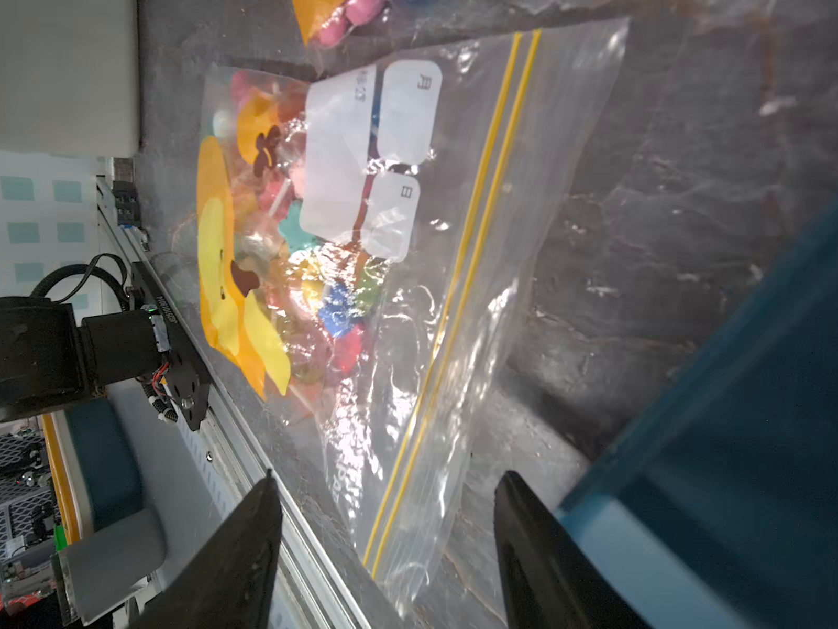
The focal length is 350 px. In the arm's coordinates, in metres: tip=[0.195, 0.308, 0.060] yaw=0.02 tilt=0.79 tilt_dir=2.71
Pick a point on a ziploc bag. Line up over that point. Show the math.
Ziploc bag: pixel (383, 184)
Where the gripper would land: (476, 435)
Gap right in the picture ≈ -0.034 m
Gap up in the picture ≈ 0.086 m
Picture right, in the arm's axes = (cos(yaw), sin(yaw)) = (cos(0.02), sin(0.02)) = (1.000, 0.020)
Picture up, in the arm's axes = (-sin(yaw), cos(yaw)) = (-0.020, 1.000)
Move = gap right × picture right + gap up × picture up = -0.034 × (1.000, 0.020) + 0.086 × (-0.020, 1.000) = (-0.036, 0.085) m
New position = tip + move = (0.195, 0.308) + (-0.036, 0.085) = (0.159, 0.393) m
Length of the move = √((-0.036)² + 0.085²) = 0.092 m
Lined up before moving (within 0.02 m)? 0.092 ≥ 0.02, so no
